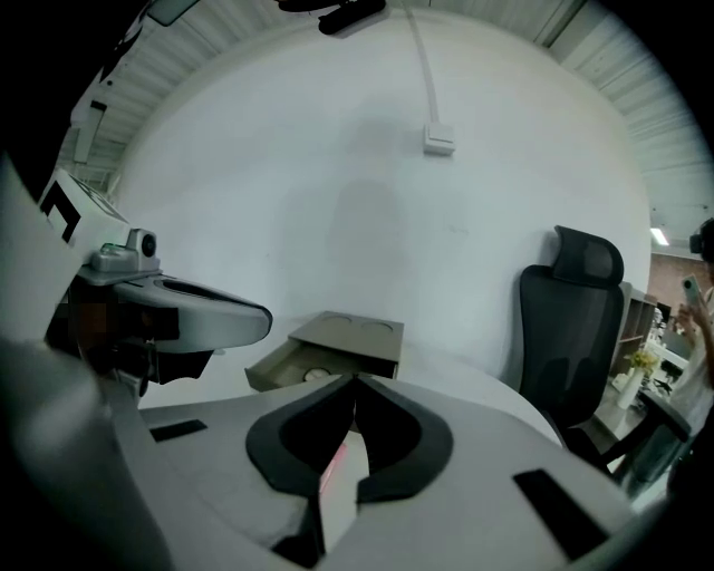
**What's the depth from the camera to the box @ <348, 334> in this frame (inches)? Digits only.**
14.6

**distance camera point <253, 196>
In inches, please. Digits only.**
18.4

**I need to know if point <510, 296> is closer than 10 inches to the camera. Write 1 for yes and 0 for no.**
0

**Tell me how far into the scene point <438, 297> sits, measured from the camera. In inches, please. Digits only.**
18.2

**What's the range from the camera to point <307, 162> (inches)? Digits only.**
16.7

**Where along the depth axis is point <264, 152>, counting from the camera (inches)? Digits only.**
16.8

